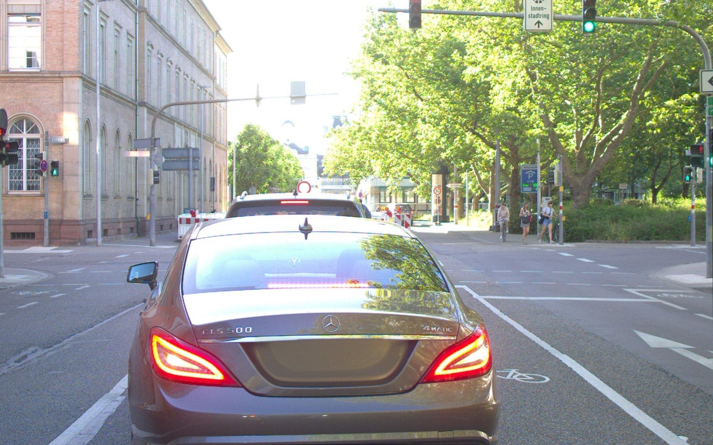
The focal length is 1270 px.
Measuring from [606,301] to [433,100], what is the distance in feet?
157

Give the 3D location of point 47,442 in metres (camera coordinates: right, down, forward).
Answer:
(-1.98, 1.44, 8.22)

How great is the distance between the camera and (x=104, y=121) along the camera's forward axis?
46.9 metres

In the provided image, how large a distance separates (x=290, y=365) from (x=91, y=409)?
167 inches

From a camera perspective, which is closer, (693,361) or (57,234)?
(693,361)

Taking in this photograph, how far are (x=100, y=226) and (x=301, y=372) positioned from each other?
4123 cm

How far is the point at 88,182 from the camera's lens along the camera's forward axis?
44321mm

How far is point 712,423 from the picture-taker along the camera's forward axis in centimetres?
898

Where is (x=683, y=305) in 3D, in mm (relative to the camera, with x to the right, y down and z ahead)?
(5159, 1371, 19961)

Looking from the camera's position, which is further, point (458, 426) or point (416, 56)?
point (416, 56)

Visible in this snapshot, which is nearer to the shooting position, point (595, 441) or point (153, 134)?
point (595, 441)

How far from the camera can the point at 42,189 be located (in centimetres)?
4458

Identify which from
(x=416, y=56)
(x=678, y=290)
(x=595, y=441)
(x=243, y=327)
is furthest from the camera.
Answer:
(x=416, y=56)

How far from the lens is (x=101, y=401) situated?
32.4 ft

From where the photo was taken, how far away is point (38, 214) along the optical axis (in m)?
44.4

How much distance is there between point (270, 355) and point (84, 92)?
39.9 meters

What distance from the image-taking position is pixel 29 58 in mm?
44859

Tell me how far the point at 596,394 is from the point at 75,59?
36.6 m

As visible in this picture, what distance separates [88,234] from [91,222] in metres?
0.45

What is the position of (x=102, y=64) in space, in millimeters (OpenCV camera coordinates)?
(-9271, -5622, 46850)

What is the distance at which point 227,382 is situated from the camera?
567 centimetres

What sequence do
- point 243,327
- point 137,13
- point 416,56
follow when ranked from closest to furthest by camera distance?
point 243,327 → point 137,13 → point 416,56

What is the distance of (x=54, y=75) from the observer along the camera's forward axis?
44.2 m
